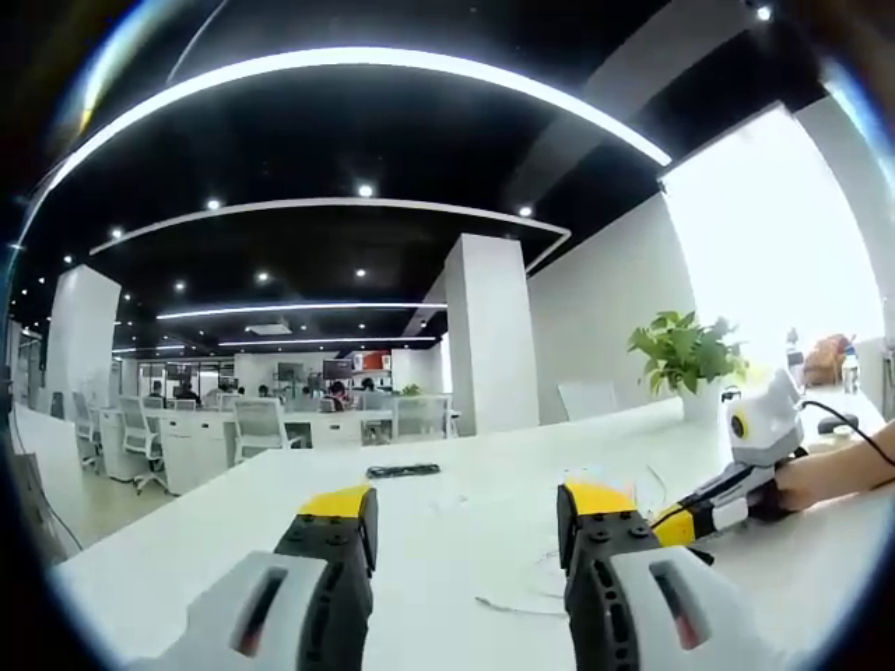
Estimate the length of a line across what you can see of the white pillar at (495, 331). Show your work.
Actual span ~ 86.3 cm
Endpoints: (451, 335), (531, 329)
Span in pixels = sqrt((531 - 451)**2 + (335 - 329)**2) = 80 px
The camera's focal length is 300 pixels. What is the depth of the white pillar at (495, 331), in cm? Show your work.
Distance from the camera = focal length * actual span / span in pixels = 300 * 86.3 / 80 = 323.6 cm
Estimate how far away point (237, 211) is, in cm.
214.7
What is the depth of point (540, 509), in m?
0.313
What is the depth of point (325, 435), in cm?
207.0
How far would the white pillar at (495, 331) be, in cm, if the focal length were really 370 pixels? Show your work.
Distance from the camera = focal length * actual span / span in pixels = 370 * 86.3 / 80 = 399.1 cm
